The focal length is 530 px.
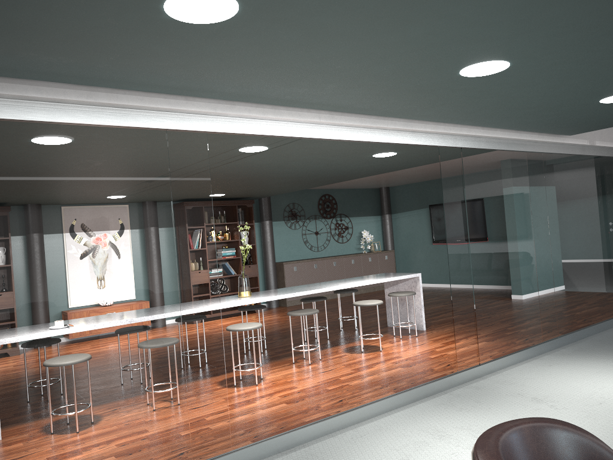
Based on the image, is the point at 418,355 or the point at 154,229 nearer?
the point at 154,229

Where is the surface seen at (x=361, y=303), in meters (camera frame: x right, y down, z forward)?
(0.57, 0.77, 5.56)

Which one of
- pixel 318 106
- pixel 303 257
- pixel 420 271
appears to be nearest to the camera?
pixel 318 106

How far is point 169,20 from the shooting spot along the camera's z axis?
1838mm

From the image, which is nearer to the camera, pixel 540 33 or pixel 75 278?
pixel 540 33

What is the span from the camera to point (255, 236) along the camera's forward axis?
9970 millimetres

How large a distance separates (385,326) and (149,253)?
4773 mm

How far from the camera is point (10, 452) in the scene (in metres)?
2.31

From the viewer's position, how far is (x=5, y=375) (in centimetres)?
231

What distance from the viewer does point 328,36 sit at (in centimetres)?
211

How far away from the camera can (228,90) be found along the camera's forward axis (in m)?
2.74

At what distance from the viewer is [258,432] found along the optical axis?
3478 millimetres

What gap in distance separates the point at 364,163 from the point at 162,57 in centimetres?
408

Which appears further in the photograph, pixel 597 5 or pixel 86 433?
pixel 86 433

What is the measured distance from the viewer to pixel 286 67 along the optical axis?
2447 millimetres

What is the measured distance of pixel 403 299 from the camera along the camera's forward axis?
6.69 m

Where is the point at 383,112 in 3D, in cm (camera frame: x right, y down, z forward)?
(51, -78, 353)

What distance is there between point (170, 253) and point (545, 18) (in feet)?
6.71

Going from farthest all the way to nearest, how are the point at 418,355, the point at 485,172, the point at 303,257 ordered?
the point at 303,257
the point at 418,355
the point at 485,172

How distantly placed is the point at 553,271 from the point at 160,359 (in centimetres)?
395

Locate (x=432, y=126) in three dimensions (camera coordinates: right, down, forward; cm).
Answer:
(95, -78, 402)

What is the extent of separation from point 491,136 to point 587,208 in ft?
6.24

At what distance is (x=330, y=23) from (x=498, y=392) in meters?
3.03
